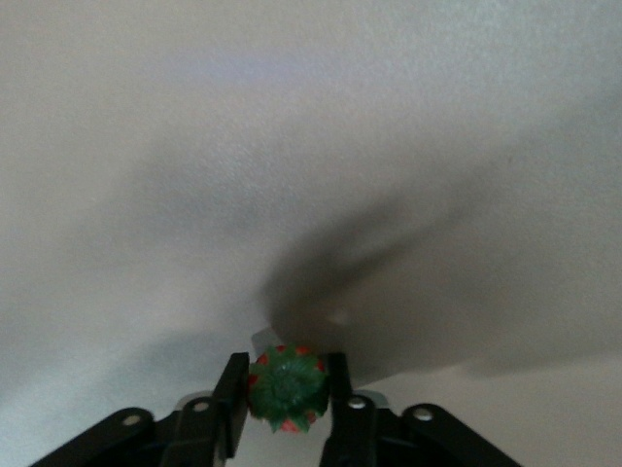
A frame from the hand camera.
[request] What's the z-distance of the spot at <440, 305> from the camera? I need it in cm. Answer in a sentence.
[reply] From where the picture was taken, the spot at <440, 305> is about 13.8 cm away.
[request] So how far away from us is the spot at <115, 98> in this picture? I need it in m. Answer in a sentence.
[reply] Along the camera's viewing axis, the spot at <115, 98> is 0.137 m out.
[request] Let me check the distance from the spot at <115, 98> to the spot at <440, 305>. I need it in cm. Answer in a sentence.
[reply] The actual distance between the spot at <115, 98> and the spot at <440, 305> is close to 14.2 cm.
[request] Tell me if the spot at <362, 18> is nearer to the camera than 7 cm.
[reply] No.
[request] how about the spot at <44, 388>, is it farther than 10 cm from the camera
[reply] Yes.
